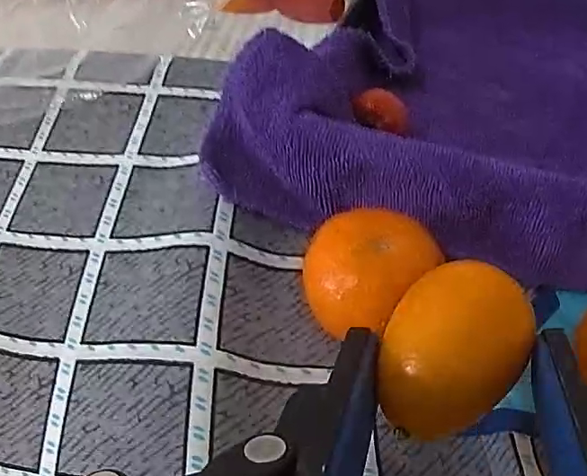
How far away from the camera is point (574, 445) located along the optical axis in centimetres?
7.1

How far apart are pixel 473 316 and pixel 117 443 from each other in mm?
93

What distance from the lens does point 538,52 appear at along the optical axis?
27.1cm

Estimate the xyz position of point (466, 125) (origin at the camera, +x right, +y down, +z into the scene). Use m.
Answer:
(0.070, -0.046, 0.216)

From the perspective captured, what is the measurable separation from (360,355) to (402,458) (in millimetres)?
44

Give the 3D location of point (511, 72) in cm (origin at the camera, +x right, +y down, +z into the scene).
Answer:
(10.5, -8.3, 25.0)

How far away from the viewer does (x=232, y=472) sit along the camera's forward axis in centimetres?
7.5

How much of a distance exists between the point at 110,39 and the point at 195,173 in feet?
0.320

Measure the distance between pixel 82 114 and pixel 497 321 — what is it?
0.596 feet

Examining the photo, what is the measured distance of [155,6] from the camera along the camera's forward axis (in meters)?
0.243

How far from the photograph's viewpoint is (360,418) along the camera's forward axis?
0.094 meters

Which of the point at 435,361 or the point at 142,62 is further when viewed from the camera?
the point at 142,62

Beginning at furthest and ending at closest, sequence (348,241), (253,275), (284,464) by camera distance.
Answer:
(253,275), (348,241), (284,464)

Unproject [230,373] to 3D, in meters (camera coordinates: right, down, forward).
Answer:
(-0.018, 0.035, 0.145)

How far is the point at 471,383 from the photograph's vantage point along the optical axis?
10.0cm

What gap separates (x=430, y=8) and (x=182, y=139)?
0.162m

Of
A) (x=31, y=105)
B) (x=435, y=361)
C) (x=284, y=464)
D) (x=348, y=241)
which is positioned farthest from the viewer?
(x=31, y=105)

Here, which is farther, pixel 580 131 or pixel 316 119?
pixel 580 131

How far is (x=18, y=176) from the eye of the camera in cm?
19.3

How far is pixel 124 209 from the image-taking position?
184 millimetres

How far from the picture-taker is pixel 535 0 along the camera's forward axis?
0.912 ft

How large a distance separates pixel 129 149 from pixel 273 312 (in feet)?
0.291
